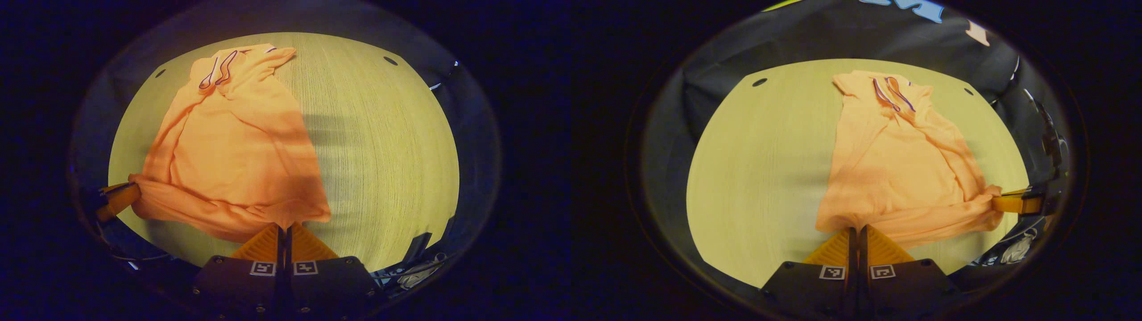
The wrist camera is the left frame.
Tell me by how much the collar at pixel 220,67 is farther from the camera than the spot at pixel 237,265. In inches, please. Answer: Around 5.3 inches, I think.
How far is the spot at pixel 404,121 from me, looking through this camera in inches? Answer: Maybe 7.0 inches.
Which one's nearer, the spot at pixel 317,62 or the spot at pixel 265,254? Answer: The spot at pixel 265,254 sits closer.
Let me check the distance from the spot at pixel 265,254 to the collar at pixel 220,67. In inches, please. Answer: Roughly 13.1 inches in a straight line.
